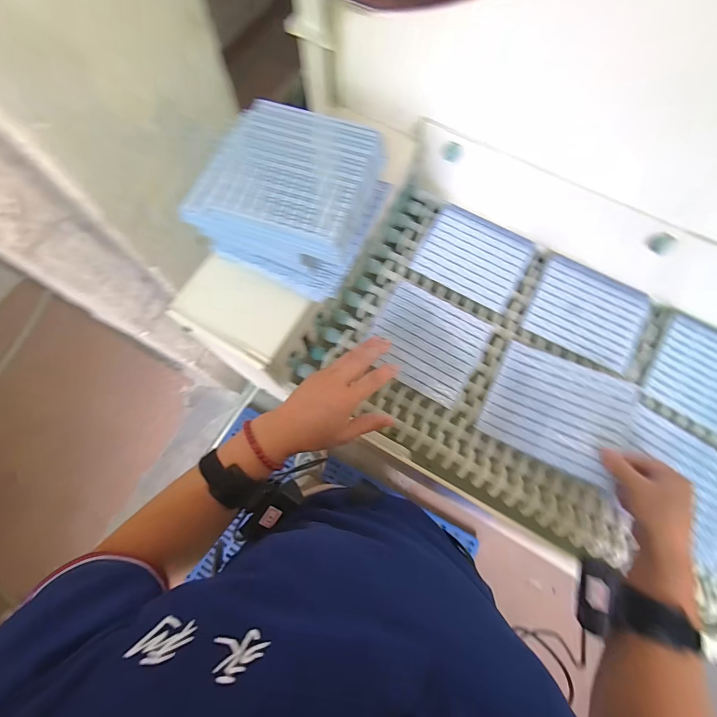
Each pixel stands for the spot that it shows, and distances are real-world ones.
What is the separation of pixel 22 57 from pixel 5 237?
0.698 ft

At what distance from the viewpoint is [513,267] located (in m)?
0.57

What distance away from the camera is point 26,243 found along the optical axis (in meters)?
0.50

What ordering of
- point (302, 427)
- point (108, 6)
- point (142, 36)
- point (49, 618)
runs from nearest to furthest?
point (49, 618) → point (302, 427) → point (108, 6) → point (142, 36)

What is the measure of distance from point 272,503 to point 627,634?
377 millimetres

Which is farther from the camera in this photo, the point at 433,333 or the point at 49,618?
the point at 433,333

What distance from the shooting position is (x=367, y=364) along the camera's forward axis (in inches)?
14.86

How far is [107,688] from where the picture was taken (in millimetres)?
151

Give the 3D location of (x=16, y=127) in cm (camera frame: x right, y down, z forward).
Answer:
(-39.3, -26.6, 40.7)

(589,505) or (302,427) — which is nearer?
(302,427)

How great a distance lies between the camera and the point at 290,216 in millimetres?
373

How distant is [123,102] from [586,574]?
2.778 feet

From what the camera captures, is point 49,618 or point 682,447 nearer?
point 49,618

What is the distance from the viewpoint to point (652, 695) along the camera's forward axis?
12.60 inches

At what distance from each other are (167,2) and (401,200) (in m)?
0.42

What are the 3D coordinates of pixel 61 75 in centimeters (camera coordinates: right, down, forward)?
(-35.8, -34.2, 42.8)

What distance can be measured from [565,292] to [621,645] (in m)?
0.45

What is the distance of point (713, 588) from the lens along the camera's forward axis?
1.501 ft

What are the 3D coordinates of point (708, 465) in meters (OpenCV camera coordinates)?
(0.482, 0.147, 0.488)

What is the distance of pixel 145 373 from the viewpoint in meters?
1.62

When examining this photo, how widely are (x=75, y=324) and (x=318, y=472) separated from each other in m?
1.28

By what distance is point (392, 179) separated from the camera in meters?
0.57

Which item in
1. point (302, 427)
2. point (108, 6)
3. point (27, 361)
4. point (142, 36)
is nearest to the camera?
point (302, 427)
